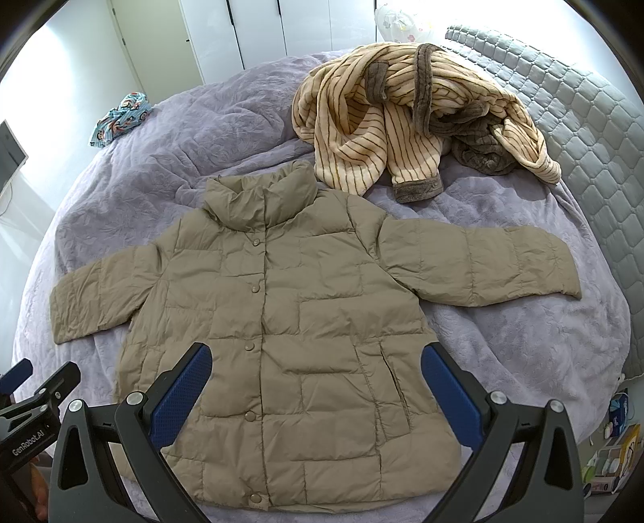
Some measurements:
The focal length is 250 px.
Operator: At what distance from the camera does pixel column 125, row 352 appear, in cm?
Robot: roughly 32.6 cm
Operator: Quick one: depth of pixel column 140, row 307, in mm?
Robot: roughly 387 mm
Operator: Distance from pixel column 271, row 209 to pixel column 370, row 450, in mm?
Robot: roughly 434 mm
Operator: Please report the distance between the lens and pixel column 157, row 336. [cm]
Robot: roughly 34.6 cm
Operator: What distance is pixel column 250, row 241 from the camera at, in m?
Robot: roughly 0.472 m
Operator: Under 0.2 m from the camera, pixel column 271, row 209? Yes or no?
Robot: no
